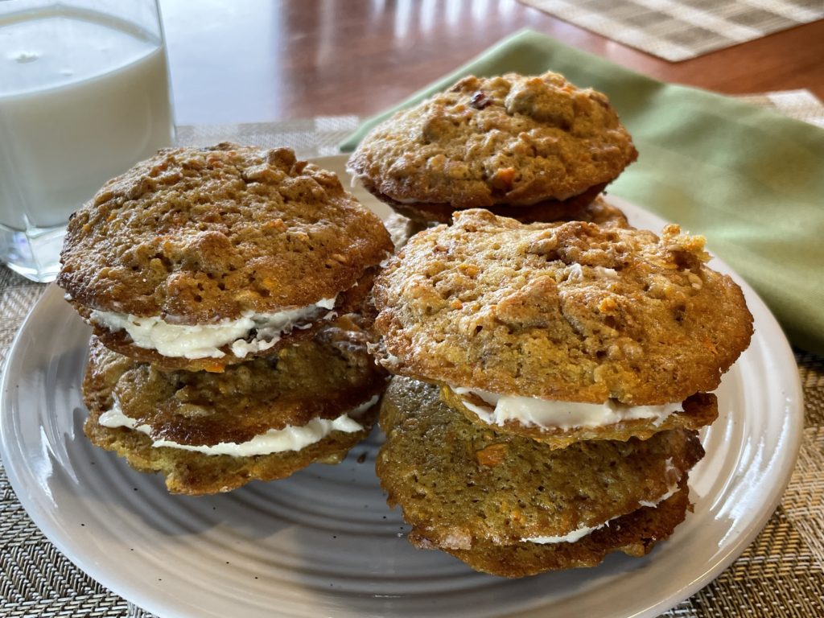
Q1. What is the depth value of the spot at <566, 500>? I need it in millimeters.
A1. 280

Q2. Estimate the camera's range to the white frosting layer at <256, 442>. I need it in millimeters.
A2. 307

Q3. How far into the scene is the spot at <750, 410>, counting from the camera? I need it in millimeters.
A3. 331

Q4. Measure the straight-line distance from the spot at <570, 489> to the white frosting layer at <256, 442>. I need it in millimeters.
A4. 83

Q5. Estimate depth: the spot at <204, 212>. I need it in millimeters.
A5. 302

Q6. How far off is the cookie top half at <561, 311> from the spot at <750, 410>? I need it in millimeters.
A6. 92

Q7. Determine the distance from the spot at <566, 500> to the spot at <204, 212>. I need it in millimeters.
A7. 117

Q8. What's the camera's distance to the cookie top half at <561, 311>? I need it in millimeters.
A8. 268

